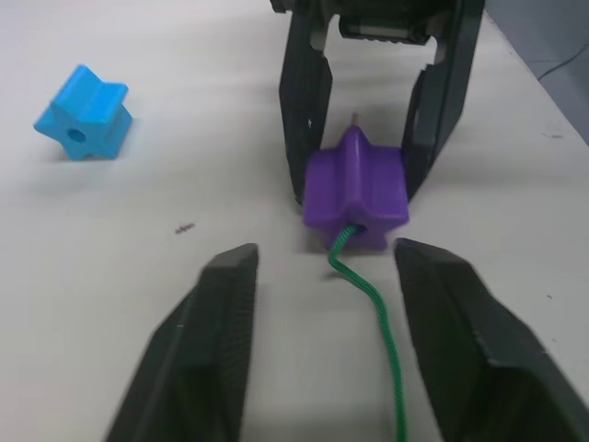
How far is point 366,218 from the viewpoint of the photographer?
105 mm

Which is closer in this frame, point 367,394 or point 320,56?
point 367,394

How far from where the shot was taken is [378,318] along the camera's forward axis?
10.8 cm

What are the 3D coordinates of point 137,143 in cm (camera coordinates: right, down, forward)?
(-7.5, -3.6, 17.3)

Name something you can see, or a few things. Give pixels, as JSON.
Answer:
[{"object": "lace", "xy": [379, 305]}]

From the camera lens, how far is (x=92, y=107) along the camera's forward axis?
155 millimetres

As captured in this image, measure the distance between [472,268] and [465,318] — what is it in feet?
0.053

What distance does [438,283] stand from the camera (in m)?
0.071

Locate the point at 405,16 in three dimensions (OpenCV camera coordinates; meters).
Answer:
(0.040, -0.075, 0.132)

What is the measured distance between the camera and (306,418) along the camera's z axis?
9.3 centimetres

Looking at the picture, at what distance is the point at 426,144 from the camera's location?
113 millimetres

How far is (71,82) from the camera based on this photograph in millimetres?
154

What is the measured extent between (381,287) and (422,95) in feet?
0.201

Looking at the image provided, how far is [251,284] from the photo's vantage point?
0.088 meters

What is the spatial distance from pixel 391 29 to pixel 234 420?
138 mm

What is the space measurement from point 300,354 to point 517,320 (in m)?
0.058

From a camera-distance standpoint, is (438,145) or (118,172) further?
(118,172)
